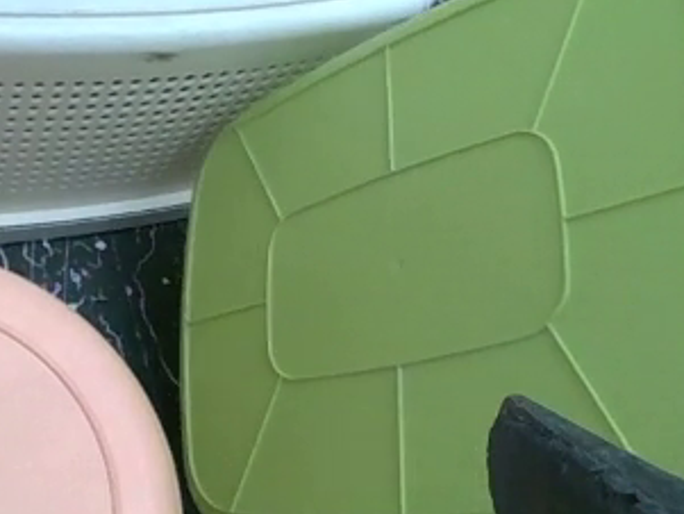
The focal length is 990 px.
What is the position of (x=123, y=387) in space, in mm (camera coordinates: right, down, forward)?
(-79, 47, 348)

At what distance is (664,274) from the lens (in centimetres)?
33.0

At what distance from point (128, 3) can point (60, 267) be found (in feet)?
0.671

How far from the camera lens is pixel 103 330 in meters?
0.611

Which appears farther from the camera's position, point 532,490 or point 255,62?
point 255,62

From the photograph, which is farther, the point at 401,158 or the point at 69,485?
the point at 401,158

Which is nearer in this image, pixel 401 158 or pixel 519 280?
pixel 519 280

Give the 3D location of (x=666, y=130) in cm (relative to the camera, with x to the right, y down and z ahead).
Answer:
(10.6, -4.2, 34.4)

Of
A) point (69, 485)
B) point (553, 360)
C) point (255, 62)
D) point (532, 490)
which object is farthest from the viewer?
point (255, 62)

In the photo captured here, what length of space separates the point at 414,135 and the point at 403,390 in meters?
0.111

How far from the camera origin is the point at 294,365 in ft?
1.472

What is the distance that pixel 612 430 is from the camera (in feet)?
1.068

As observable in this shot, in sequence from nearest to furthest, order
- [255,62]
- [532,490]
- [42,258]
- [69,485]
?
[532,490] < [69,485] < [255,62] < [42,258]

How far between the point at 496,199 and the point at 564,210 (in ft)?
0.104

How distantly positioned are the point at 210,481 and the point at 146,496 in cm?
14.0

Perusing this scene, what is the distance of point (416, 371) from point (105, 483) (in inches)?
5.18

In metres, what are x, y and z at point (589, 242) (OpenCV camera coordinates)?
(0.084, -0.005, 0.353)

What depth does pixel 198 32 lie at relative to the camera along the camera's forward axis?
0.497 metres

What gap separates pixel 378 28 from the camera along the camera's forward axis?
1.850ft

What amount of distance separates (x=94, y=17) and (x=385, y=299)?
0.199 m

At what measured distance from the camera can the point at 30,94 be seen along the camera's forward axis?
19.13 inches

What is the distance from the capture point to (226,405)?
48.1cm

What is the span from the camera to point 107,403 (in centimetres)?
34.0
